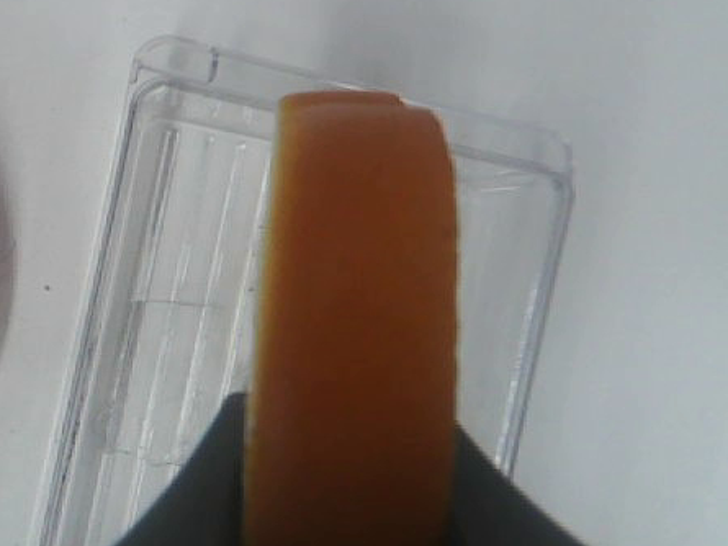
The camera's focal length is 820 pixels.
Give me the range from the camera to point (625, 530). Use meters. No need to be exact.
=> Approx. 0.34 meters.
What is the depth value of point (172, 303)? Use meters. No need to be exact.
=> Approx. 0.27 meters.
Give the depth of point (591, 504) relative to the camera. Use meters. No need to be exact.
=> Approx. 0.33 meters.
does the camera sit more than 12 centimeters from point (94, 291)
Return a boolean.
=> True
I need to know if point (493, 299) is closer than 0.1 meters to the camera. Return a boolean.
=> False
